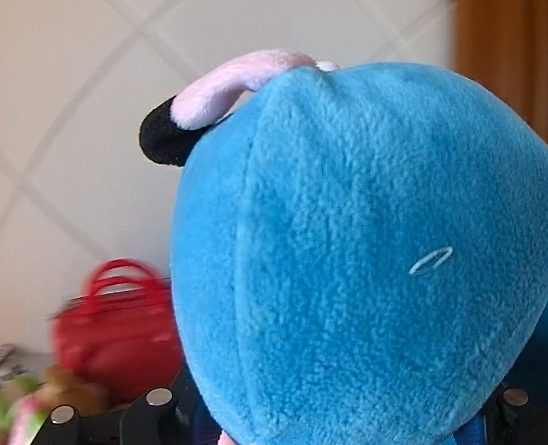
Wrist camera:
Input: Using depth, how far is the surface at (166, 56) from the surface at (196, 42)?
Output: Roughly 76 mm
Input: Which is nearer in depth, the surface at (436, 389) or the surface at (536, 355)?
Output: The surface at (436, 389)
Input: Compute the depth of the surface at (411, 360) in camera coordinates.
Output: Roughly 62 mm
Input: For the log: distance between the surface at (536, 355) and the surface at (109, 75)?
Output: Roughly 1081 mm
Input: Determine the additional camera distance of the surface at (196, 42) over the surface at (469, 308).
Output: Roughly 664 mm
